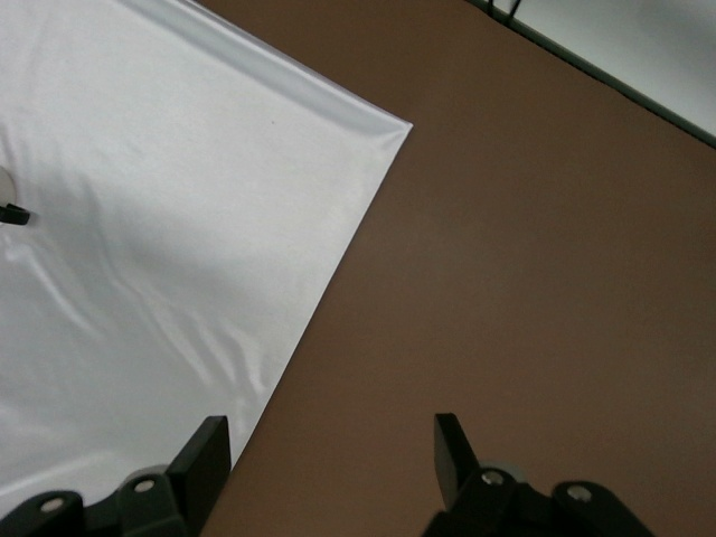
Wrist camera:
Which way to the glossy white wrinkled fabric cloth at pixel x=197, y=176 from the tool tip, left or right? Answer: Left.
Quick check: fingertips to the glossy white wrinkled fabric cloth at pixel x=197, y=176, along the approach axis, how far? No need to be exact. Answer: Approximately 37 cm.
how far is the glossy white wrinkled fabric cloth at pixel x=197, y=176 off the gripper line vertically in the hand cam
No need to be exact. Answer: Up by 13 cm.
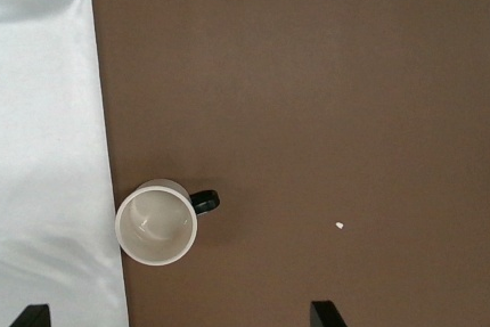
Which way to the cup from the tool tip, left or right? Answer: Left.
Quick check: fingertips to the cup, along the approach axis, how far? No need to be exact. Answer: Approximately 42 cm.
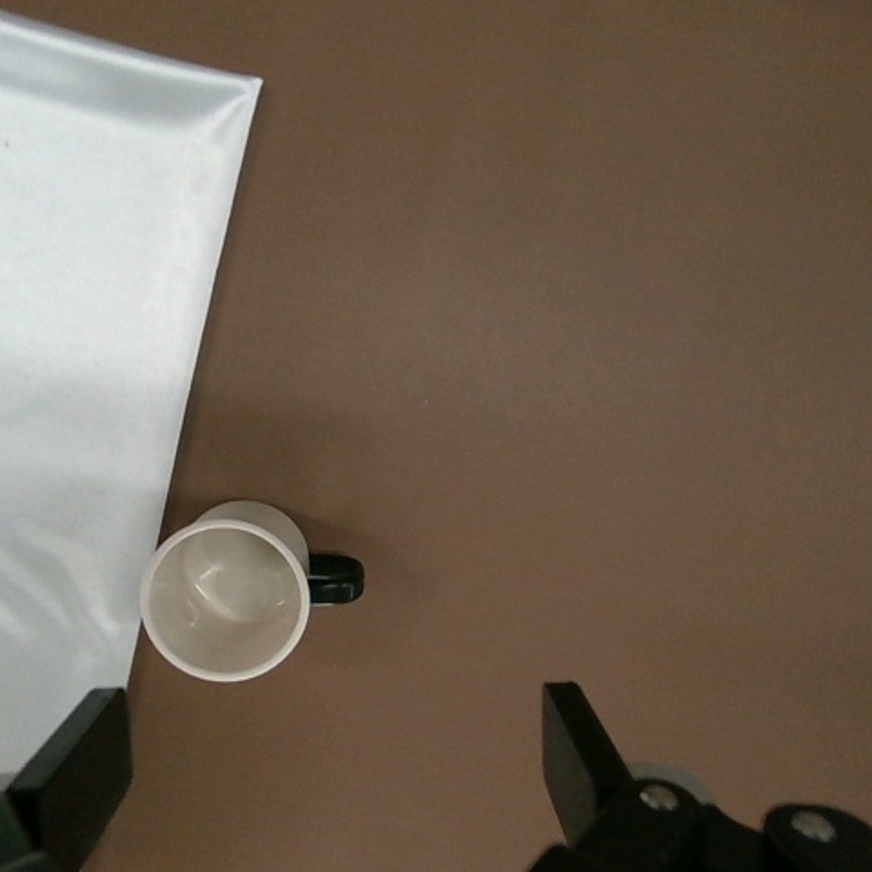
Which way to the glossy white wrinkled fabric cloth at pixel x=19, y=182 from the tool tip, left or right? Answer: Left.
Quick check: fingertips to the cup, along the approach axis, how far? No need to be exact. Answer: Approximately 30 cm.
